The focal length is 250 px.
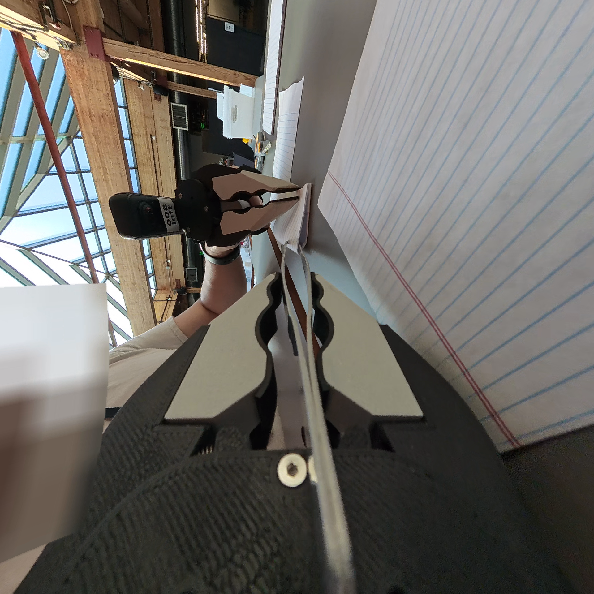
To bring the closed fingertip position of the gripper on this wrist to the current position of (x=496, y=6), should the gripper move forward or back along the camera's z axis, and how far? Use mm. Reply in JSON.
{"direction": "back", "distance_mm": 82}

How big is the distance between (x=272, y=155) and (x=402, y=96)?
1.164 feet

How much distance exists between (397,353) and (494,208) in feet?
0.167

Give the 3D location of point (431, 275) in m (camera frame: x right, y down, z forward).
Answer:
(0.050, -0.008, 0.093)

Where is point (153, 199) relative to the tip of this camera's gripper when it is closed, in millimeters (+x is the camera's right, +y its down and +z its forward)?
(-154, -93, 117)

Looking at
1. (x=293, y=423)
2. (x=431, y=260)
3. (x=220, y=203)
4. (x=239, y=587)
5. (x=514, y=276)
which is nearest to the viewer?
(x=239, y=587)

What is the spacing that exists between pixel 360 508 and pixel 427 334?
0.220ft

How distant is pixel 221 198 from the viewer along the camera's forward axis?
11.30 inches

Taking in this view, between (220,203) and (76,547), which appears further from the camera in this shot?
(220,203)

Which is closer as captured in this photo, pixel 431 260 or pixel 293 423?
pixel 431 260

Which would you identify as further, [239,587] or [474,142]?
[474,142]

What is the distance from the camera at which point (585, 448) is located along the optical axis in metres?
0.053

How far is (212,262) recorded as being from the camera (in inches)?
16.22

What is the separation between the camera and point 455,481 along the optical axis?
52mm

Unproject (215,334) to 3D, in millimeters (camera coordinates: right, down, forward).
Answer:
(-30, 14, 90)

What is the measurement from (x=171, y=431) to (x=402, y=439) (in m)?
0.056

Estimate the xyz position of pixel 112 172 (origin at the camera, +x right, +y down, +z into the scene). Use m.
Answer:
(-3.350, -2.257, 4.517)

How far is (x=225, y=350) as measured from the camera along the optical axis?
0.275 feet

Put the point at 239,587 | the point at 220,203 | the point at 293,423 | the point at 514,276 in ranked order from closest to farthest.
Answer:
the point at 239,587
the point at 514,276
the point at 293,423
the point at 220,203

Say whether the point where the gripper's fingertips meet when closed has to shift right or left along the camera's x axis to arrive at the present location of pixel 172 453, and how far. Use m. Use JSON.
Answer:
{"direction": "left", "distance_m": 0.027}

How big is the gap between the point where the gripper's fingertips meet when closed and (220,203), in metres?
0.206

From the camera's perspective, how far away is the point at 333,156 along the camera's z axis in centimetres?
17.9

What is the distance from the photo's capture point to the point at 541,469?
0.198 feet

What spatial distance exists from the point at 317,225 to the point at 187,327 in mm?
418

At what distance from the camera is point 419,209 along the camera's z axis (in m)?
0.099

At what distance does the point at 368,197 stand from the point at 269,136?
39.0 cm

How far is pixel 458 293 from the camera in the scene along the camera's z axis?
3.24 inches
